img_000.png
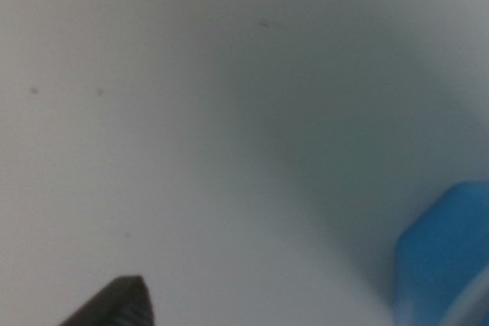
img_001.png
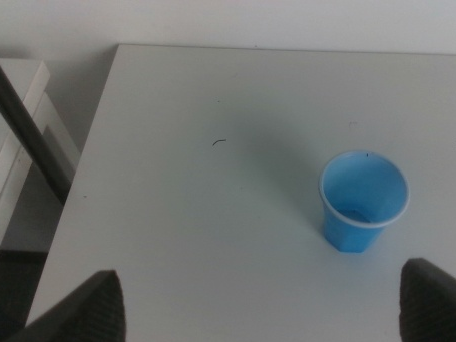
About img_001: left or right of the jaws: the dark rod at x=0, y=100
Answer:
left
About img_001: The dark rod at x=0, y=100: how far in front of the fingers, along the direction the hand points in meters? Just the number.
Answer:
0.258
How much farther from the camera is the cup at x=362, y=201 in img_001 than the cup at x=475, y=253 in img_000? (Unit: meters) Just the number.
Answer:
0.271
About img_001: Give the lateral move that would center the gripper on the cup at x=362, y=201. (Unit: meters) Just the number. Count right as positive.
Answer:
+0.100
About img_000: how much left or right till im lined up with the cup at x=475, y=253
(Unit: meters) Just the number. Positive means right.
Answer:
+0.029
